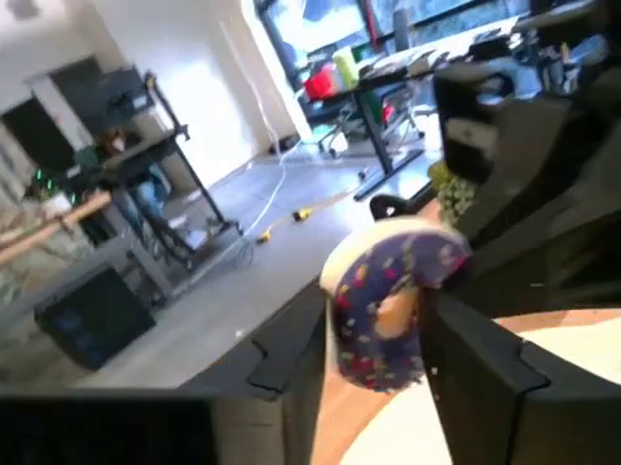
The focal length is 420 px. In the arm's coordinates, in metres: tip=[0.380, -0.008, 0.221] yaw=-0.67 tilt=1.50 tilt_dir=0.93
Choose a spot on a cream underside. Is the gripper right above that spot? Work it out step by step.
Cream underside: pixel (349, 255)
Spot straight below the gripper: (376, 310)
Gap right in the image ≈ -0.001 m
Gap up in the image ≈ -0.001 m
Image right, in the arm's axes = (cos(yaw), sin(yaw)) = (cos(-0.67), sin(-0.67)) = (0.784, -0.621)
Image up, in the arm's axes = (-sin(yaw), cos(yaw)) = (0.621, 0.784)
Move = gap right × image right + gap up × image up = -0.001 × (0.784, -0.621) + (-0.001) × (0.621, 0.784) = (-0.001, 0.000) m
Goal = tip + move = (0.380, -0.008) + (-0.001, 0.000) = (0.379, -0.008) m
Length of the move = √((-0.001)² + 0.000²) = 0.001 m
Lined up (within 0.02 m)? 0.001 < 0.02, so yes
